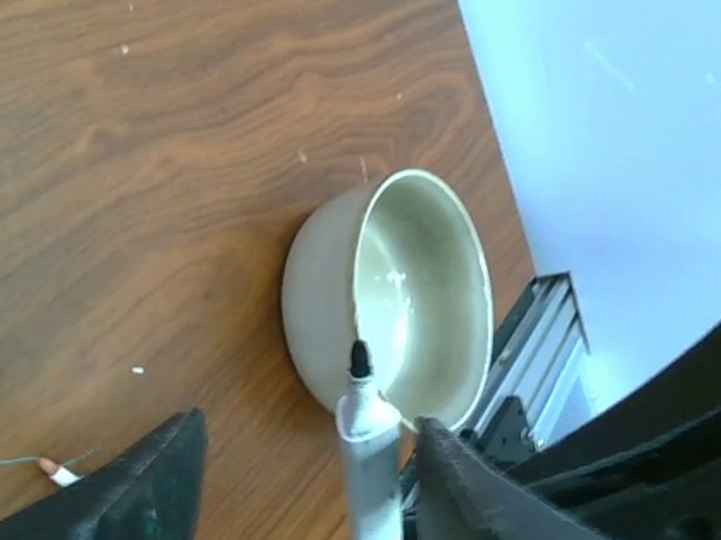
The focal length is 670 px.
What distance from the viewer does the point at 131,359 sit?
27.8cm

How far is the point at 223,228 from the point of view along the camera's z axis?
33.1cm

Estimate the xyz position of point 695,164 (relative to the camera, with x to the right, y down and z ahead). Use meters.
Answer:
(0.299, -0.093, 0.612)

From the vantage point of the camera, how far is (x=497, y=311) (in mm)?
580

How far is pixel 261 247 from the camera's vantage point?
0.35m

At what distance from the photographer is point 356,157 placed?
1.428 feet

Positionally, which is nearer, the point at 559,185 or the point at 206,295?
the point at 206,295

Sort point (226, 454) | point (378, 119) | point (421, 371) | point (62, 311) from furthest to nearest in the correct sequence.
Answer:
point (378, 119), point (421, 371), point (226, 454), point (62, 311)

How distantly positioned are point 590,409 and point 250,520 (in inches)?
20.74

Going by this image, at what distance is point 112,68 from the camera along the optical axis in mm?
292

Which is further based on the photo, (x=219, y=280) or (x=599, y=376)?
(x=599, y=376)

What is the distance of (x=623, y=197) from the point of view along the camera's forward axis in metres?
0.65

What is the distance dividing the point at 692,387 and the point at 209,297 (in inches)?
8.71

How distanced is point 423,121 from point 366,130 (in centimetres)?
8.1

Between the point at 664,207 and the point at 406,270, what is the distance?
0.34 m

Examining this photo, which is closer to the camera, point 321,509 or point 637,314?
point 321,509

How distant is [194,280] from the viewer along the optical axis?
0.31m

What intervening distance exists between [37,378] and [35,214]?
0.203 feet

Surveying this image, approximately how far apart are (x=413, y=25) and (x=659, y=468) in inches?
17.08

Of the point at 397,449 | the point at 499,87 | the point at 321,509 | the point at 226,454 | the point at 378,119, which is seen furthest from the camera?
the point at 499,87

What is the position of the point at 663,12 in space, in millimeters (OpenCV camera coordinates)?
(251, -213, 578)

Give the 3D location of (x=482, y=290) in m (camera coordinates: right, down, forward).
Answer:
(0.075, 0.013, 0.419)

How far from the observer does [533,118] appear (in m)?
0.67
